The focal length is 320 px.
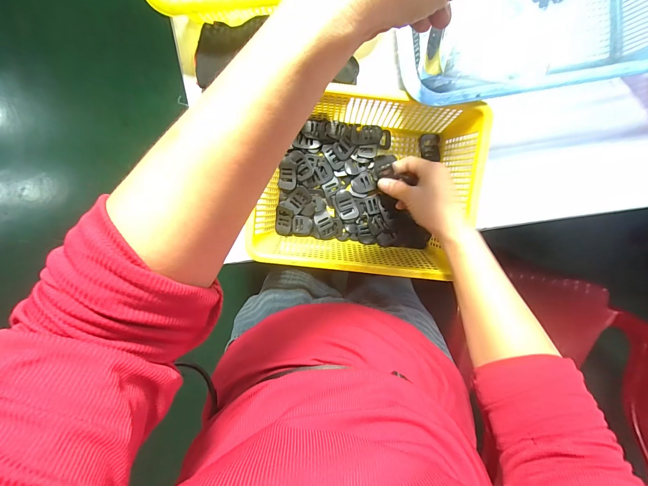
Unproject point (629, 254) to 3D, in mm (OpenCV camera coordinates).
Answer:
(1342, 49, 1397)

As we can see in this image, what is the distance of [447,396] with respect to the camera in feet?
1.056

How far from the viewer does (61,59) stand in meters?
1.325

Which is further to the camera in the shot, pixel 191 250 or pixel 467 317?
pixel 467 317

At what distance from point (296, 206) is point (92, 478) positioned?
35.3 centimetres

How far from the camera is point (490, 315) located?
0.292m

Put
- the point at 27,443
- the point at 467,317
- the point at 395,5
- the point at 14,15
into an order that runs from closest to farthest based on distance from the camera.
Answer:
1. the point at 27,443
2. the point at 395,5
3. the point at 467,317
4. the point at 14,15

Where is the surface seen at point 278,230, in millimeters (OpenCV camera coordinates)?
(-64, -18, 452)

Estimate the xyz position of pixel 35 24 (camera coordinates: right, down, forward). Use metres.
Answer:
(-1.113, -0.844, 1.226)

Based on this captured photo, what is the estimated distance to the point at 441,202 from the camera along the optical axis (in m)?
0.341

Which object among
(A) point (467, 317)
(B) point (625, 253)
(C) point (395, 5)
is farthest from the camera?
(B) point (625, 253)

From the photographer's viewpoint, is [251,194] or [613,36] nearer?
[251,194]

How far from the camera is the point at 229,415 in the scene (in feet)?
0.874

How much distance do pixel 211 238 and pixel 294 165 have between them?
286mm

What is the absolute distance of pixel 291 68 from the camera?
136mm

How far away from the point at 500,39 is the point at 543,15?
6.1 centimetres

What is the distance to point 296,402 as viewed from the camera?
9.89 inches

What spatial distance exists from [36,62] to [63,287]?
169.9 centimetres

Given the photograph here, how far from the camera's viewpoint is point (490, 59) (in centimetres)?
43.4

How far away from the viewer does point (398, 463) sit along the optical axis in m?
0.189

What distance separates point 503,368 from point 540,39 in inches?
17.14

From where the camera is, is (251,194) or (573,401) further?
(573,401)
